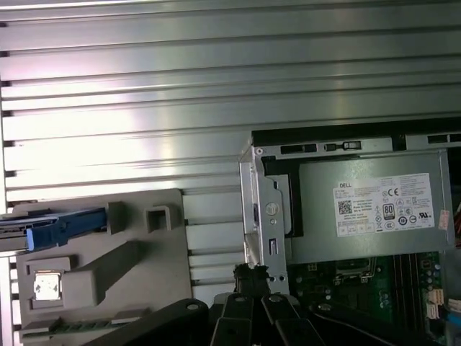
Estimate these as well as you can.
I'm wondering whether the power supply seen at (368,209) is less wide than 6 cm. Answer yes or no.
No.
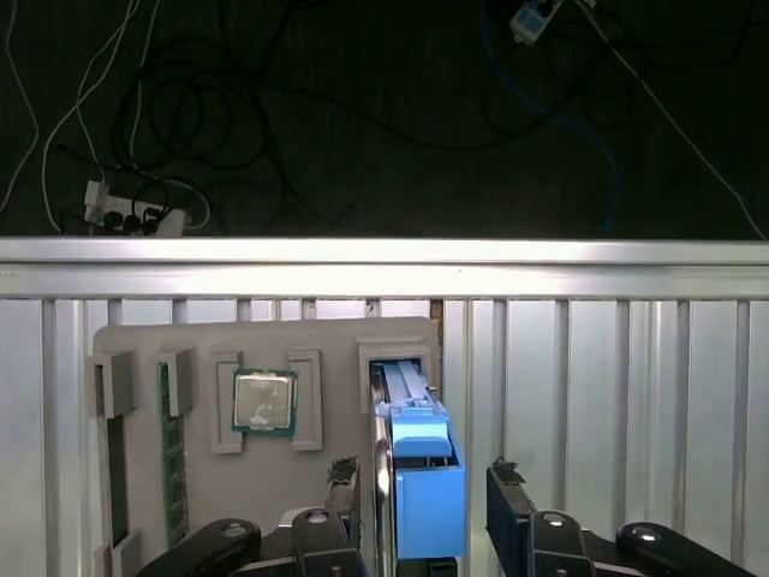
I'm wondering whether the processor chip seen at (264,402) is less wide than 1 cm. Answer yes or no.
No.
